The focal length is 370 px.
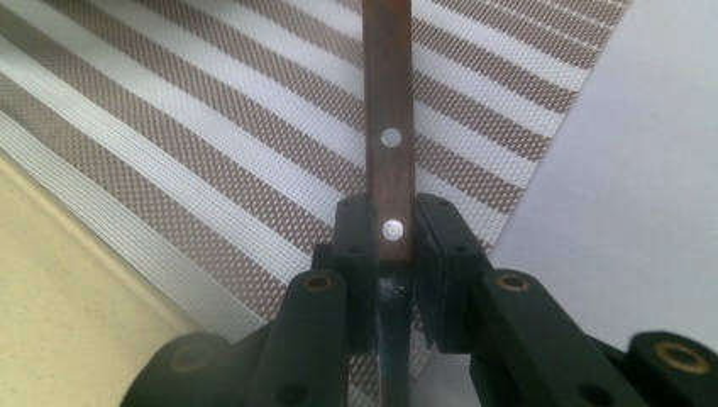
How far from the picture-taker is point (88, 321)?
0.108 meters

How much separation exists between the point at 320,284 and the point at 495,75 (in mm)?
109

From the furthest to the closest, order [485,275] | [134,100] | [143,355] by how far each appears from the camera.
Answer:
[134,100] → [143,355] → [485,275]

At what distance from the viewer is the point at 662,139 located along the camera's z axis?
4.93 inches

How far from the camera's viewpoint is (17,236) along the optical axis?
0.387 feet

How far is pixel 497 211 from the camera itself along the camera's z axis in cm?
11.9

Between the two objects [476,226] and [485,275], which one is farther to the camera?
[476,226]

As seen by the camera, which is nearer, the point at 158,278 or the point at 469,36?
the point at 158,278

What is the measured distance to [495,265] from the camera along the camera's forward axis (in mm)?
113

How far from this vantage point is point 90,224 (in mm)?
123

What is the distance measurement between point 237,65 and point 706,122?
0.560 ft

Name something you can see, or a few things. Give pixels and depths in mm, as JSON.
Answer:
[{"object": "brown-and-white striped placemat", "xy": [210, 126], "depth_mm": 134}, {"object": "beige tray", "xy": [51, 289], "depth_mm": 112}, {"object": "riveted brown wooden handle", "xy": [388, 102], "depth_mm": 92}]

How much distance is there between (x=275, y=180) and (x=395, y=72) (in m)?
0.056

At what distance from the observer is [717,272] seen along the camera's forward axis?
0.109m

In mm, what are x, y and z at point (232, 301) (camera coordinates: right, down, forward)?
(-38, 30, 112)

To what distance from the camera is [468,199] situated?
12.0 cm

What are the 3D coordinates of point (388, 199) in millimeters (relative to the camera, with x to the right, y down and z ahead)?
(7, -1, 88)

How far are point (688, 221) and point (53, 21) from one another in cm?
25.1
